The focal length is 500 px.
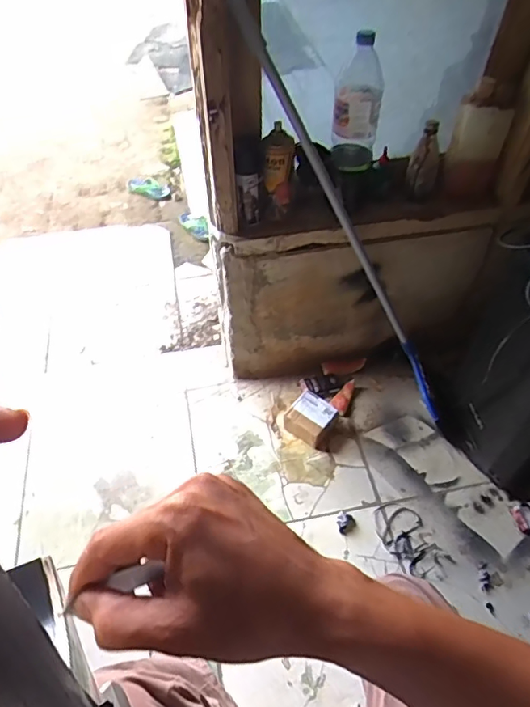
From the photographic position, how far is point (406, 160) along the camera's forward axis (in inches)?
39.99

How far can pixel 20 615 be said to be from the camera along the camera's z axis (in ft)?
0.56

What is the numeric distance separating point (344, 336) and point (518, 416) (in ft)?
1.46

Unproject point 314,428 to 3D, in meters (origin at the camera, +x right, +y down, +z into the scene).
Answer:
(0.117, 0.176, 1.171)

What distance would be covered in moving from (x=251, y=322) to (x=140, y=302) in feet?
1.76

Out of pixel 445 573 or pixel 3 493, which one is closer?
pixel 445 573

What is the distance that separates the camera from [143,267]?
1672mm

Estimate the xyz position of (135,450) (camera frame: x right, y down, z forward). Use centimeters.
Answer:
(-31.8, 23.9, 121.8)

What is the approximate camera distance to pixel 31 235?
1.83 metres

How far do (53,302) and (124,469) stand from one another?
2.245 ft

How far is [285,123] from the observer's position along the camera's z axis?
0.93 m

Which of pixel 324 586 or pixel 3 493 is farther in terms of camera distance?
pixel 3 493

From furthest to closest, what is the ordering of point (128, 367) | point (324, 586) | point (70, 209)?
1. point (70, 209)
2. point (128, 367)
3. point (324, 586)

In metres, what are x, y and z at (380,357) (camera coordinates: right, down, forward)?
(0.310, 0.010, 1.336)

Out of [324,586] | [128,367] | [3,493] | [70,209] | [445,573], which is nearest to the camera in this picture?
[324,586]

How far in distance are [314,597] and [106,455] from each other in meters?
1.06

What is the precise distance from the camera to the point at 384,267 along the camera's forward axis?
3.749 feet

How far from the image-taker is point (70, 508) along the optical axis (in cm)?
112.9

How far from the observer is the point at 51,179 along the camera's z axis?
2.05 metres

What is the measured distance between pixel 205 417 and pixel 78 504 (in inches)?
13.89

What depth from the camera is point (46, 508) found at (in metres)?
1.13

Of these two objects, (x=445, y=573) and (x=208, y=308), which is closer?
(x=445, y=573)

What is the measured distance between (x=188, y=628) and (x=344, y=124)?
883 mm
